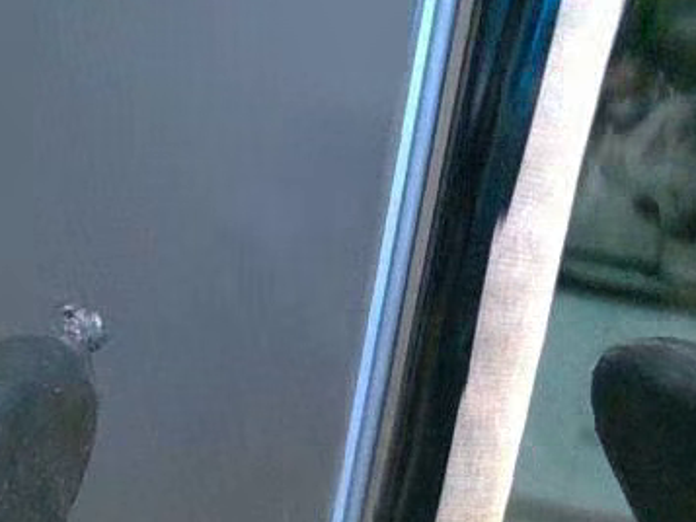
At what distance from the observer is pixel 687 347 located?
100 millimetres

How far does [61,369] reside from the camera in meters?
0.087

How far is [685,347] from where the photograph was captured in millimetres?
102

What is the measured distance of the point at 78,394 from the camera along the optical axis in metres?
0.088

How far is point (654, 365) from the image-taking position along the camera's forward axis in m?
0.085

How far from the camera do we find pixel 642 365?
0.285 feet

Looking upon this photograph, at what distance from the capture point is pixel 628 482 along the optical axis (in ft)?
0.315
